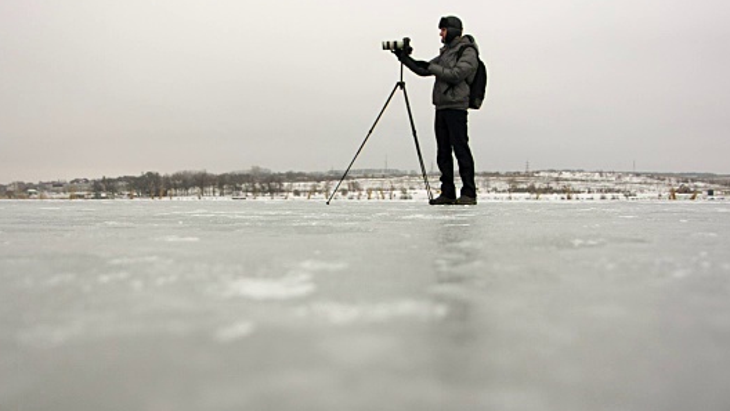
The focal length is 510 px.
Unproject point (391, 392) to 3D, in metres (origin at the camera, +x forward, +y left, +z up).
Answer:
(0.64, -0.03, -0.23)

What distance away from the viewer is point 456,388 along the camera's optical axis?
26.0 inches

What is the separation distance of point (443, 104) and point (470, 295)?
449 cm

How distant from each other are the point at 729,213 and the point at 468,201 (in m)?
2.35

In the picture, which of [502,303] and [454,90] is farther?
[454,90]

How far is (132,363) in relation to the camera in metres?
0.75

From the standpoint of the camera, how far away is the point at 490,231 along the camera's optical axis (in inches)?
99.2

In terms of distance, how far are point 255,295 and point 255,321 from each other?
0.20 metres

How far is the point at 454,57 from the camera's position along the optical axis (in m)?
5.30

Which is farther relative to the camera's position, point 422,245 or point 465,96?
point 465,96

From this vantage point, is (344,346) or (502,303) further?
(502,303)

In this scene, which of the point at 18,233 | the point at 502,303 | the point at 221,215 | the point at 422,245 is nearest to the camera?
the point at 502,303

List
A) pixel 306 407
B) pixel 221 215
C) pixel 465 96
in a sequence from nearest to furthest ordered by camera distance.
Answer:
1. pixel 306 407
2. pixel 221 215
3. pixel 465 96

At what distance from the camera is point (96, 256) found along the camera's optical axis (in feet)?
5.71

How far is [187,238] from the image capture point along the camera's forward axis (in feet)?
7.47

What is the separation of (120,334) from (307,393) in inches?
16.1

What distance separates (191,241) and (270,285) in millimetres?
1080

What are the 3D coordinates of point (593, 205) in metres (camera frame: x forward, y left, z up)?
(6.43, -2.91, 0.00)

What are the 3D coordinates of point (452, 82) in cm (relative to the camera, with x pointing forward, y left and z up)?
(522, -91, 128)

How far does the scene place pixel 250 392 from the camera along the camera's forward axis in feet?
2.11

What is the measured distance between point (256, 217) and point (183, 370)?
3171 millimetres

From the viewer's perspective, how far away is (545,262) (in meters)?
1.56

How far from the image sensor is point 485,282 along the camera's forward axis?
1237mm
